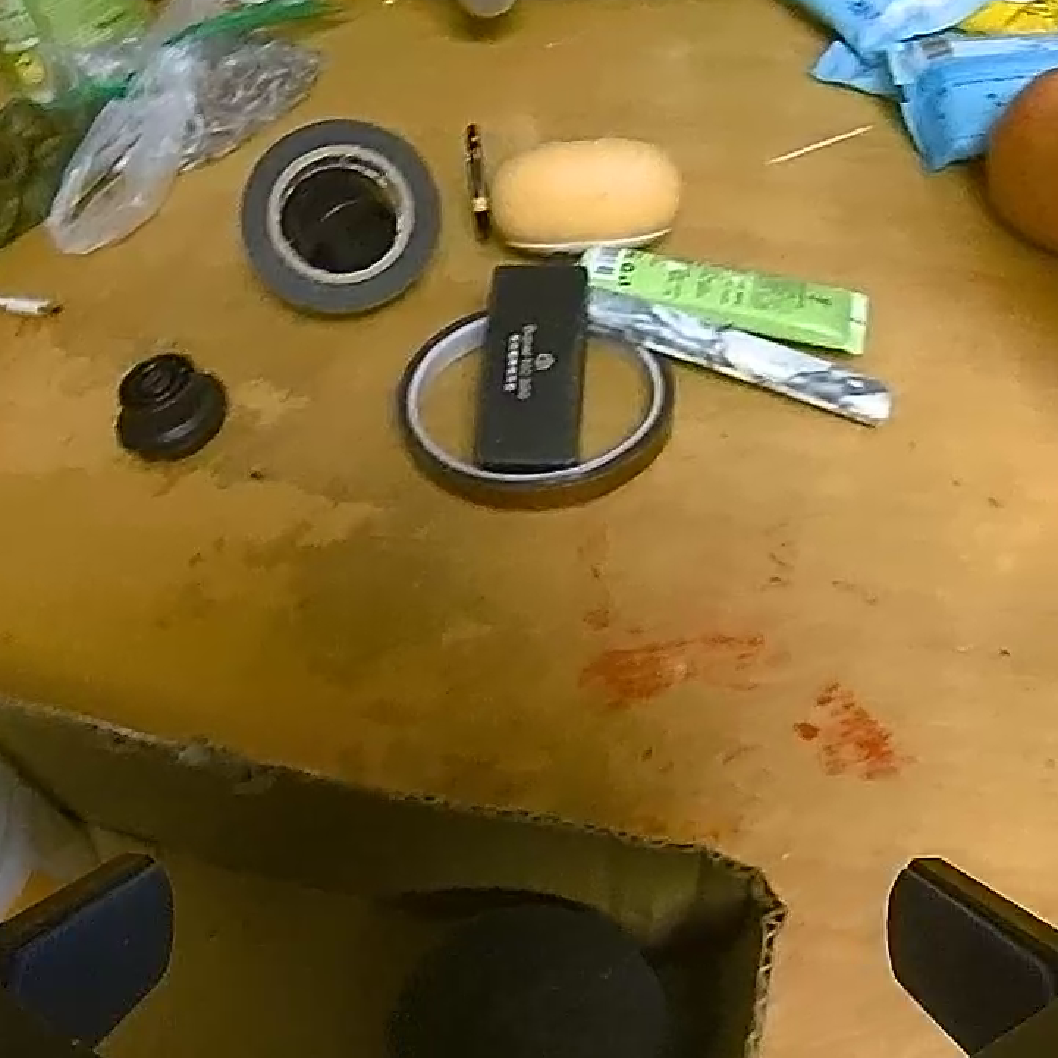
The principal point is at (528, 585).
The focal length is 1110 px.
**If the camera's axes are x right, y down, z forward, what are the coordinates of the black foam ball relative to the camera, in cm?**
(-0.1, 8.5, 20.8)

**how far is the tan sponge from the camera along each axis (x right, y down, z forward)? give three numbers in cm.**
(1.9, -14.4, 37.0)

**Tell me the x, y and z of the grey tape roll as seen from the camera, in cm, with x right, y down, z forward.**
(-7.1, -14.3, 38.5)

